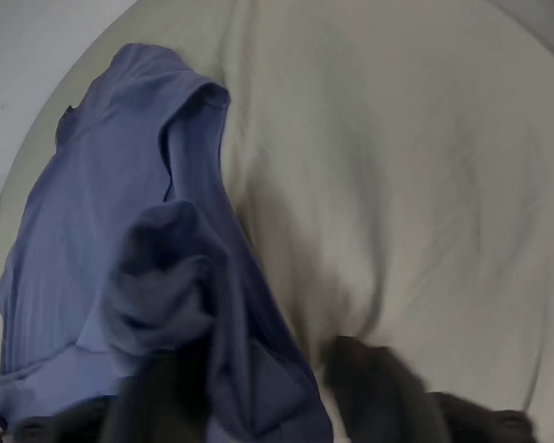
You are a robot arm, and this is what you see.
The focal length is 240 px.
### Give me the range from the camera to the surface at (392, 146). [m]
0.108 meters

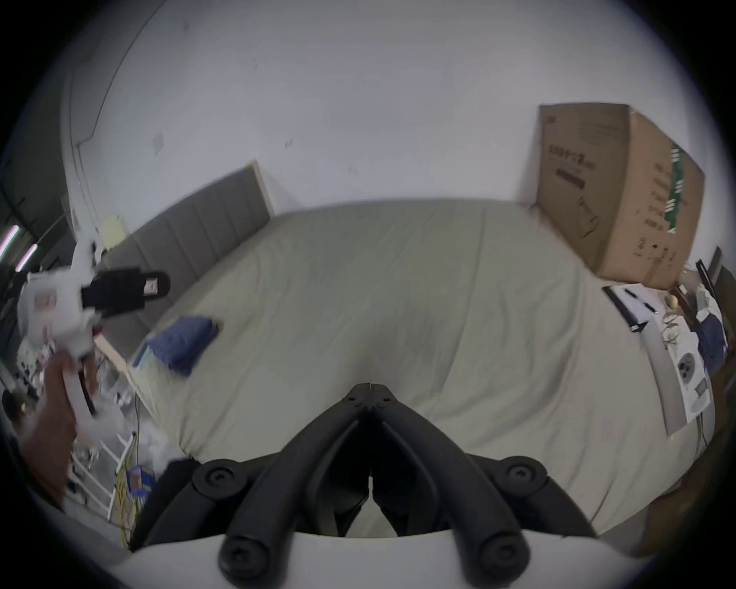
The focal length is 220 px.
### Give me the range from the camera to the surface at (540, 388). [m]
0.255 meters

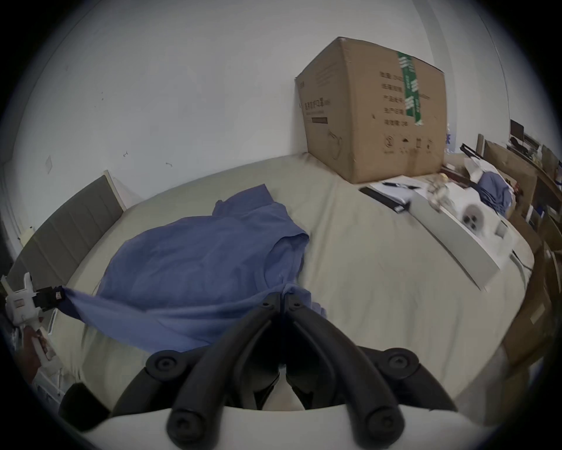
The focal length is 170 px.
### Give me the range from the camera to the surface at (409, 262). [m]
0.239 meters

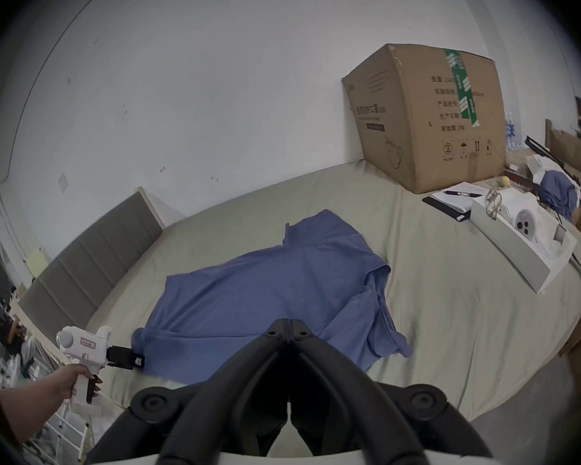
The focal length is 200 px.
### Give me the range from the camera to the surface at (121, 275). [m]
0.831 meters

